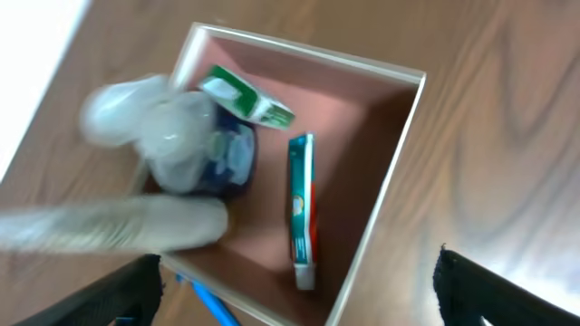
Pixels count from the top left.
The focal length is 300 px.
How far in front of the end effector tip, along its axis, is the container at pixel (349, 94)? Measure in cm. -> 20.5
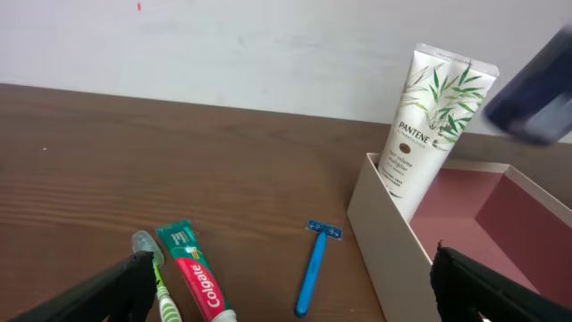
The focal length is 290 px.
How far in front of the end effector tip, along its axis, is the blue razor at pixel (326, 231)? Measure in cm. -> 19.3
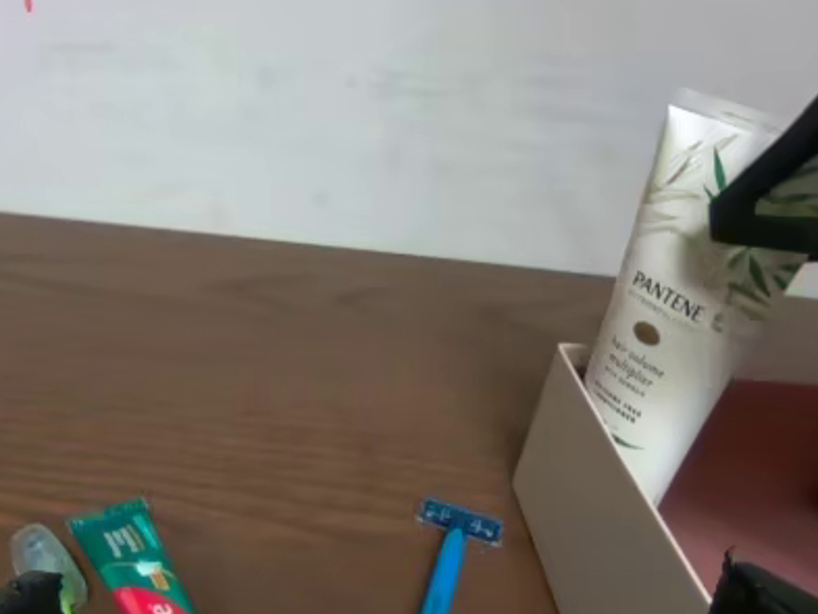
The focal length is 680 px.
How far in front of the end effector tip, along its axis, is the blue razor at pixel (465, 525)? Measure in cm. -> 19.3
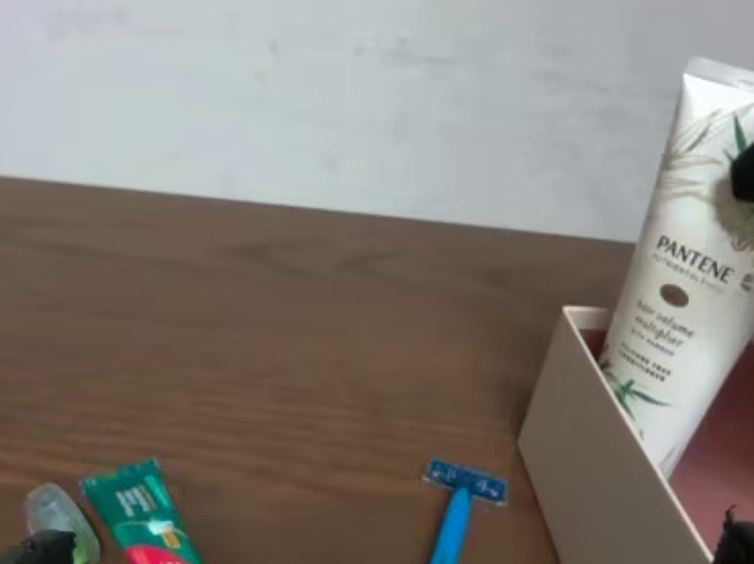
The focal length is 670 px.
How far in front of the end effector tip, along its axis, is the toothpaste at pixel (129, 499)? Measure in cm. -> 15.2
